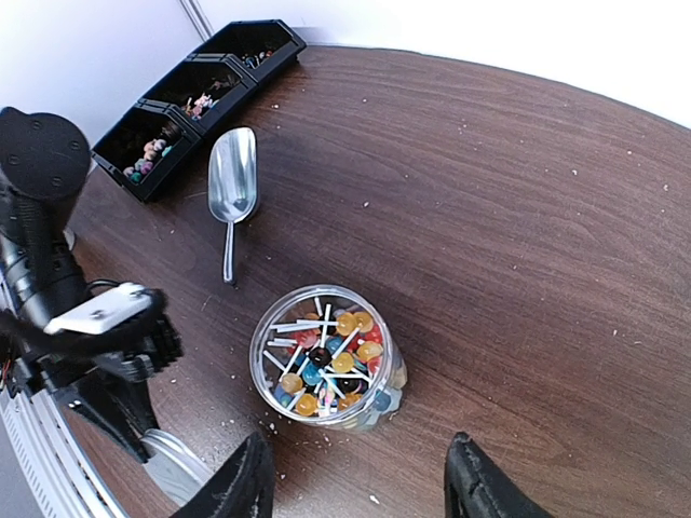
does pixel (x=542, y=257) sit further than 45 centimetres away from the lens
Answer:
nope
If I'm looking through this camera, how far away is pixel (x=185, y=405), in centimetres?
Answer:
30.9 centimetres, roughly.
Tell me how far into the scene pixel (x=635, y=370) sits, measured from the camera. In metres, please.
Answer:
Depth: 0.223 metres.
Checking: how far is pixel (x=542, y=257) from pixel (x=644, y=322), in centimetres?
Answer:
Around 11.2 centimetres, point to point.
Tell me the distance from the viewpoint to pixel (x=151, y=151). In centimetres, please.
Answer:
52.6 centimetres, roughly.
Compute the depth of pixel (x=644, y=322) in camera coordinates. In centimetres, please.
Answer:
Pixel (x=644, y=322) sits about 23.9 centimetres away.
